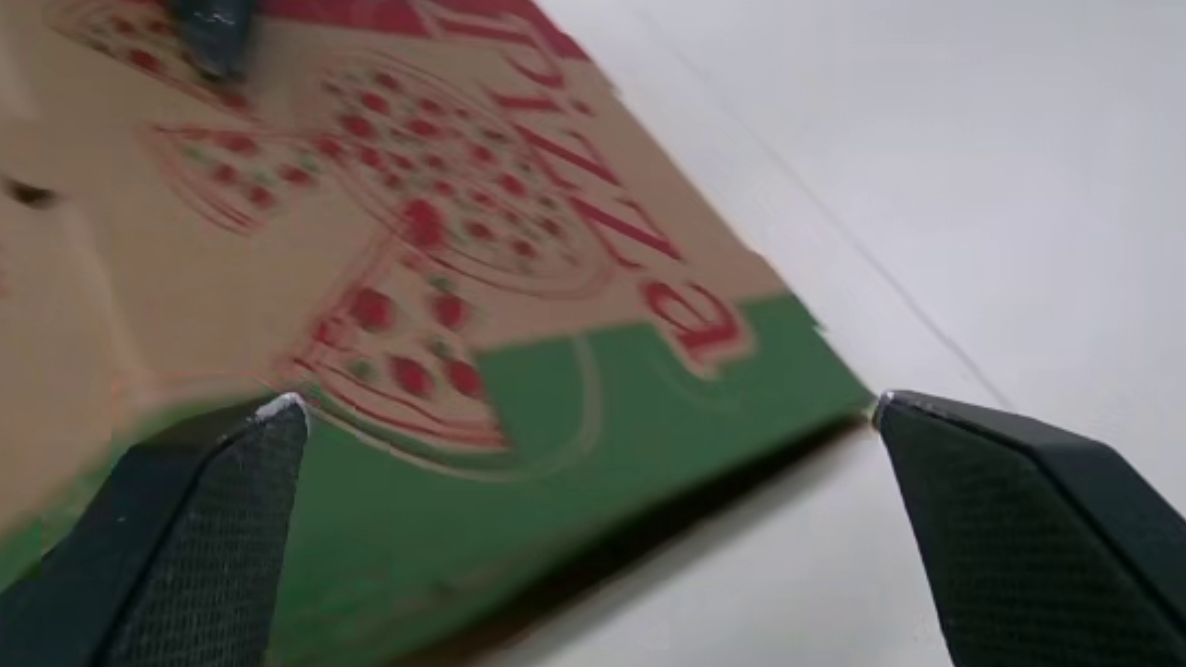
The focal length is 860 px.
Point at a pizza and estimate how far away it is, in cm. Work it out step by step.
Position in the image: (236, 173)
Opposite edges: (164, 175), (320, 186)
Apparent size = sqrt((320 - 164)^2 + (186 - 175)^2) = 156 px
Physical size ≈ 3.5 cm
Depth = focal length * physical size / apparent size = 860 * 3.5 / 156 = 19.3 cm
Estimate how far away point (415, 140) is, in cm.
23.4
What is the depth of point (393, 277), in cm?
19.2
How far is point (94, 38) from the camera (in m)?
0.192
